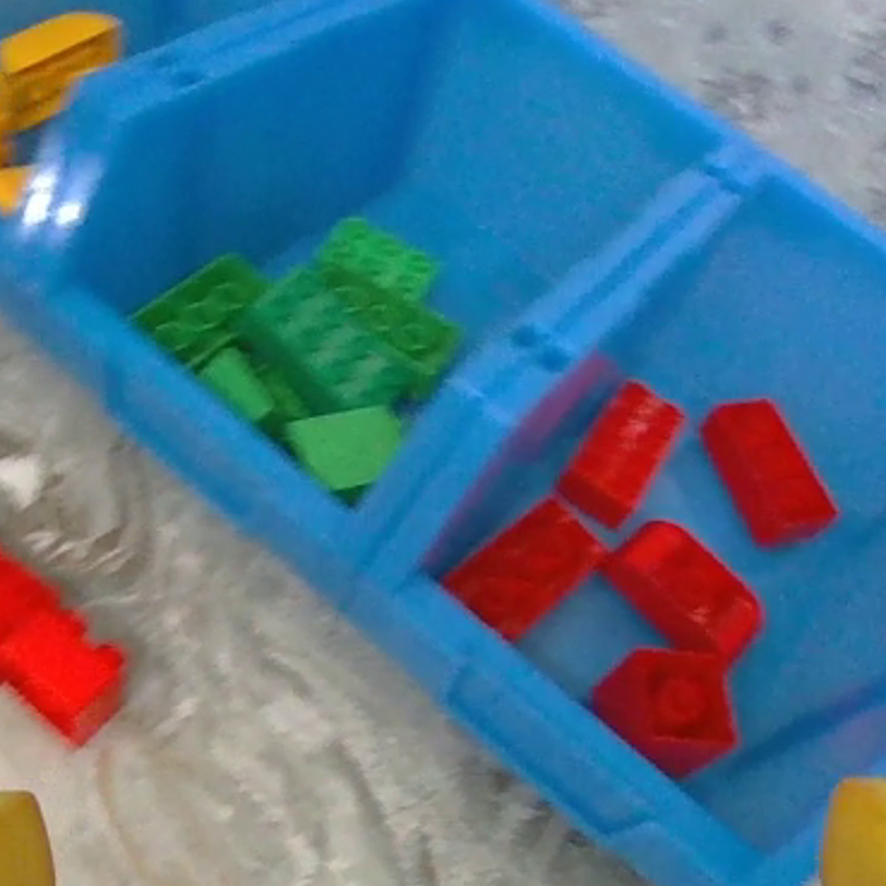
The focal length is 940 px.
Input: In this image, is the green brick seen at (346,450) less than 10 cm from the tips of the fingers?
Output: no
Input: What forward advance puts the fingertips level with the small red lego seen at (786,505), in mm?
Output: about 282 mm
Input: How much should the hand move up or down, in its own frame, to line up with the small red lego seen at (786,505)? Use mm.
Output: 107 mm down
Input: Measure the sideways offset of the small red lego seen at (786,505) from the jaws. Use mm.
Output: 151 mm to the right
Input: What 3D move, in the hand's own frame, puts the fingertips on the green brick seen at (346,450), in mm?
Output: 29 mm to the left, 63 mm down and 238 mm forward
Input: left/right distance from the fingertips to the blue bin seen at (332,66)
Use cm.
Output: 3.7 cm to the left
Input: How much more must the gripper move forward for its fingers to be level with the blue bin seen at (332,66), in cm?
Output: about 32.4 cm
